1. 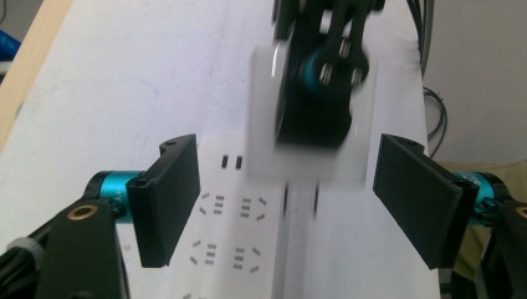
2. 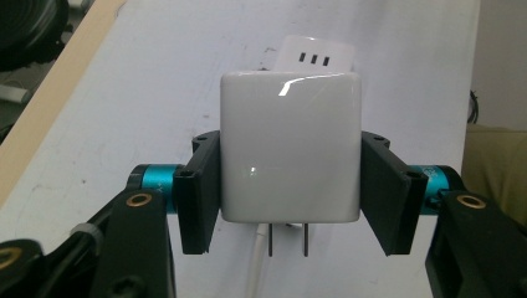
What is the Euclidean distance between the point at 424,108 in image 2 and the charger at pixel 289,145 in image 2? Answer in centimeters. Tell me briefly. Around 27.1 centimeters, point to point.
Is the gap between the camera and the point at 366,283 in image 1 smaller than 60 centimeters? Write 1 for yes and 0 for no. 1
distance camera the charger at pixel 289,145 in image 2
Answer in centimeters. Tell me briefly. About 9.5 centimeters.
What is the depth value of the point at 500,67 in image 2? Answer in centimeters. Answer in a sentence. Its depth is about 104.9 centimeters.
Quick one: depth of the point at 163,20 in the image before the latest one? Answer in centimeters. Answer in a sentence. I'd estimate 37.6 centimeters.
